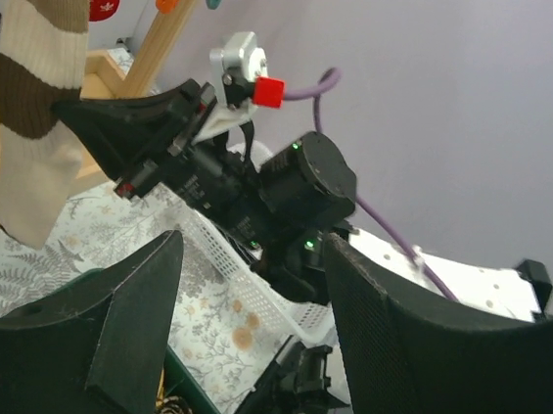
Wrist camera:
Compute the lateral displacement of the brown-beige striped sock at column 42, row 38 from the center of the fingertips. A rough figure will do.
16 centimetres left
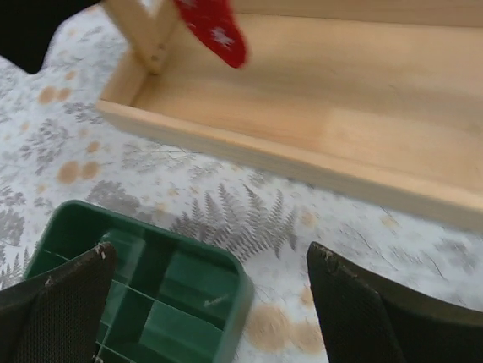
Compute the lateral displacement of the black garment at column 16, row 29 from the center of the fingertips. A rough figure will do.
18 centimetres left
